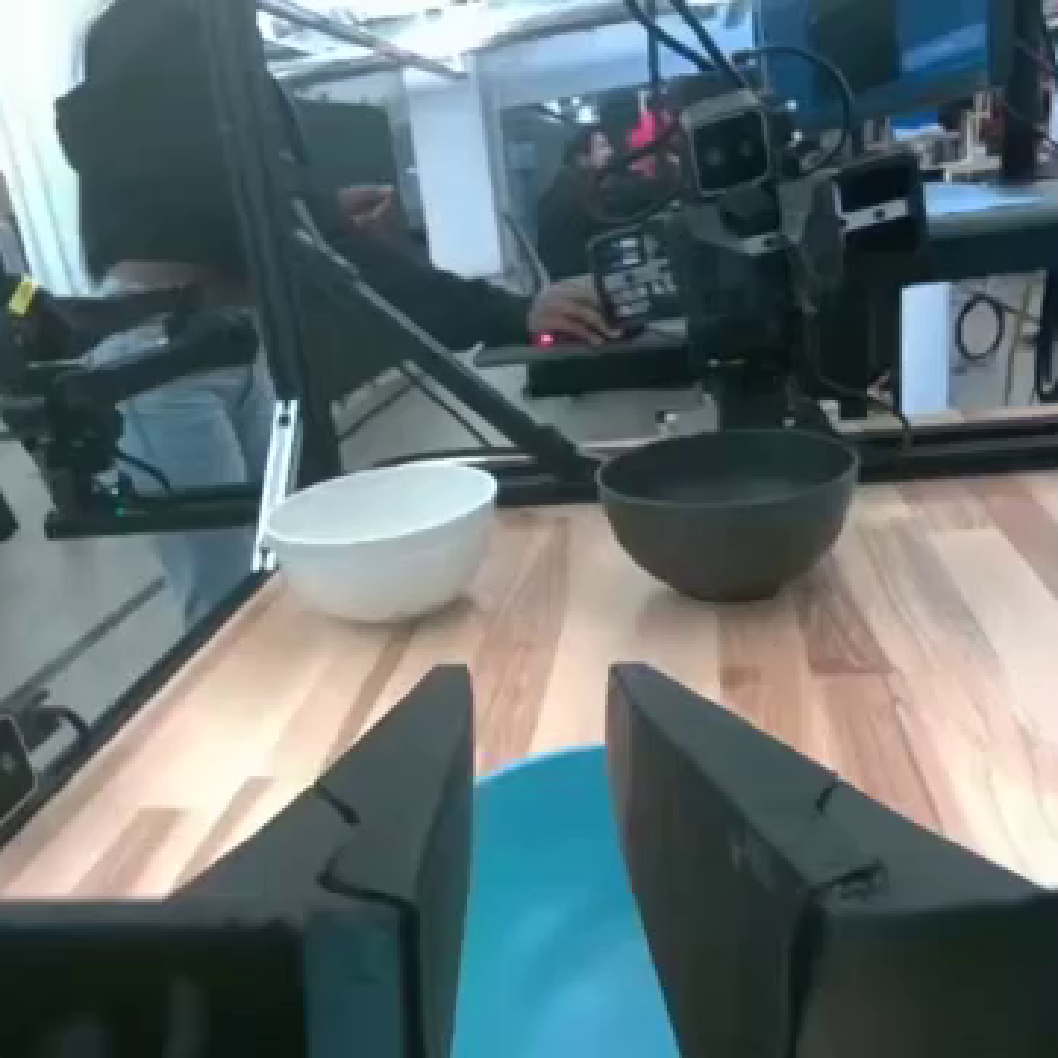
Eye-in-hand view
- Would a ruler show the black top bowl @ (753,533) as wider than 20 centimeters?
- no
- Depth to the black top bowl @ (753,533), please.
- Around 50.6 centimeters.
